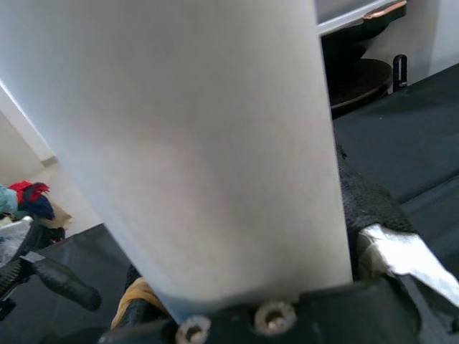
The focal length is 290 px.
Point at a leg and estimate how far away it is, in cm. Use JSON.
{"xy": [193, 142], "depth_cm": 4.9}
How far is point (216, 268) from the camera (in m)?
0.063
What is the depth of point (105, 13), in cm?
4.0
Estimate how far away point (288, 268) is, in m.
0.065
